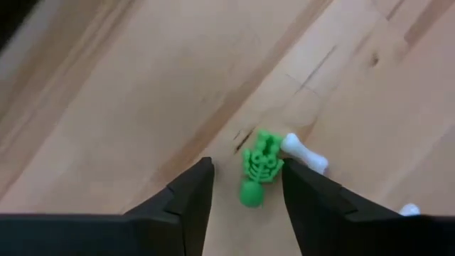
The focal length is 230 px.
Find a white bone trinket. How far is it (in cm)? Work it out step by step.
Pixel: (306, 153)
Opposite edges: (283, 139), (327, 168)
Apparent size = sqrt((327 - 283)**2 + (168 - 139)**2) = 53 px
Actual size ~ 2.6 cm
Depth = focal length * actual size / apparent size = 230 * 2.6 / 53 = 11.3 cm
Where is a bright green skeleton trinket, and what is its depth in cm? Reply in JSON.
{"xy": [259, 169], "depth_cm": 10.3}
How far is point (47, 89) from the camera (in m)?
0.101
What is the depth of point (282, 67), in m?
0.106
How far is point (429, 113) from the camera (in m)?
0.112
